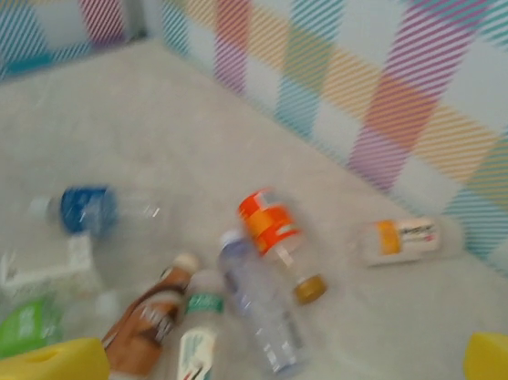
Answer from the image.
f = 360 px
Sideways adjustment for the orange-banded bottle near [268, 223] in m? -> Should be 0.015 m to the left.
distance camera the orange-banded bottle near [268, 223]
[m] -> 0.441 m, roughly.
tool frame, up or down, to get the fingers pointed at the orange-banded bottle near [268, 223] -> Move the gripper down.
